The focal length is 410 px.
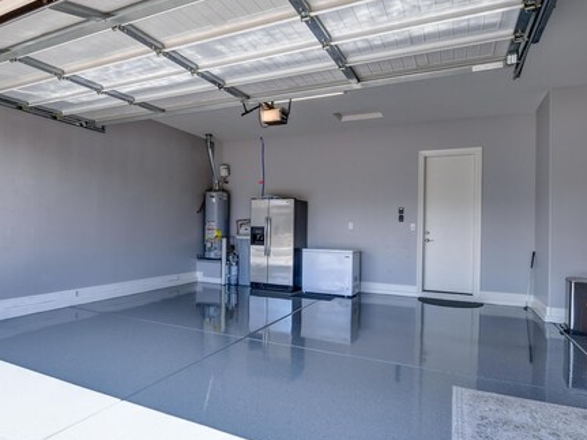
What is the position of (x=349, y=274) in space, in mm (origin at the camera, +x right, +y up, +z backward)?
(876, -887, -6871)

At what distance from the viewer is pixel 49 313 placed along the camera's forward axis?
483 centimetres

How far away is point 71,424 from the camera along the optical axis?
229cm

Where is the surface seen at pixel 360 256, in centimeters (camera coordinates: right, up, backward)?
(113, -64, -742)

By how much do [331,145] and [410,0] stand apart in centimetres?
495

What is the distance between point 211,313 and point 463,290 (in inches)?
163

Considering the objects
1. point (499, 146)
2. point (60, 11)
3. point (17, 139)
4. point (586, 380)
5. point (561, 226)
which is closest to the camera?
point (60, 11)

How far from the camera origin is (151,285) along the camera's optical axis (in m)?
6.78

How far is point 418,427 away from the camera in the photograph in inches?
102

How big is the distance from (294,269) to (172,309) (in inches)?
104

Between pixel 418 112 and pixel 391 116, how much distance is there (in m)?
0.41

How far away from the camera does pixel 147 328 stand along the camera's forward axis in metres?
4.42

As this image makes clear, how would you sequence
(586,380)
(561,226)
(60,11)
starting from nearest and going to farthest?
(60,11) < (586,380) < (561,226)

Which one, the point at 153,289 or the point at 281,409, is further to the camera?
the point at 153,289

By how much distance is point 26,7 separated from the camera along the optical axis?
7.23ft

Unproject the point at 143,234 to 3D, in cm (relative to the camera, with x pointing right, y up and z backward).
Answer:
(-254, -25, -662)

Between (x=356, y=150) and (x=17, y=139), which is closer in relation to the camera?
(x=17, y=139)

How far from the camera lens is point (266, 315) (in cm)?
541

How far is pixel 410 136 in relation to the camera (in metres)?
7.17

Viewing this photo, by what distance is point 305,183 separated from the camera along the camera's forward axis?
25.8 ft

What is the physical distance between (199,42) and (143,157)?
3.99 m

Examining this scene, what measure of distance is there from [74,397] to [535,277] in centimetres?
620

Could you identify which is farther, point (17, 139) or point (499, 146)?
point (499, 146)
